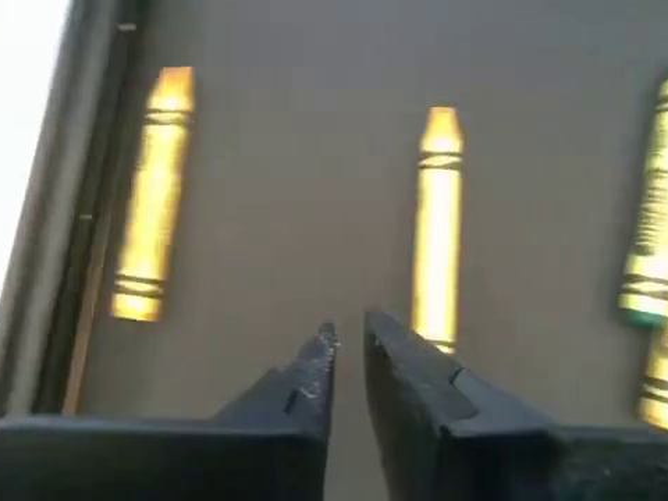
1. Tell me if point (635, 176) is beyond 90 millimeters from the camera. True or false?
True.
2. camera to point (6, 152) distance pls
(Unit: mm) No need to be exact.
149 millimeters.
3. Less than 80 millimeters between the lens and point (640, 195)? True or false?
False.
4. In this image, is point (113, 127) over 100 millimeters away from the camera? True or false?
True.
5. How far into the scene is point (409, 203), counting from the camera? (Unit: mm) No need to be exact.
The camera is 151 millimeters from point (409, 203).
